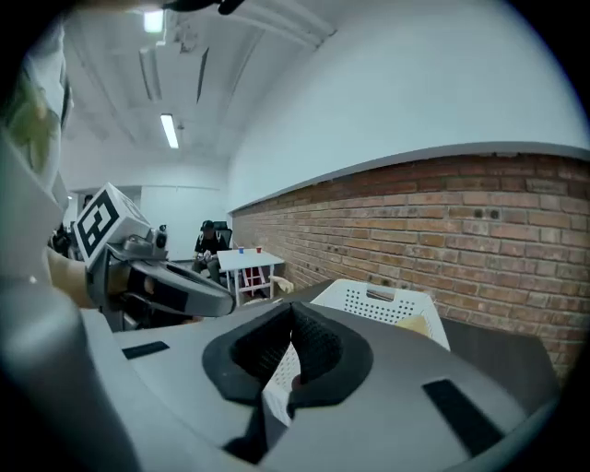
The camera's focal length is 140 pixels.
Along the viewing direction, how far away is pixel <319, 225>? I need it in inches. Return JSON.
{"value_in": 40.2}
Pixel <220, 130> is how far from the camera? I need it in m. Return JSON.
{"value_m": 2.378}
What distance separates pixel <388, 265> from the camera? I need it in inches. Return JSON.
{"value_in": 24.1}
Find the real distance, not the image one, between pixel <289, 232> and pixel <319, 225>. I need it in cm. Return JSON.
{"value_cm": 42.3}
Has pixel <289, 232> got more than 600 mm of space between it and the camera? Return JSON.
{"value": true}
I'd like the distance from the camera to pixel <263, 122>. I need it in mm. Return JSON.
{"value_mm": 1573}
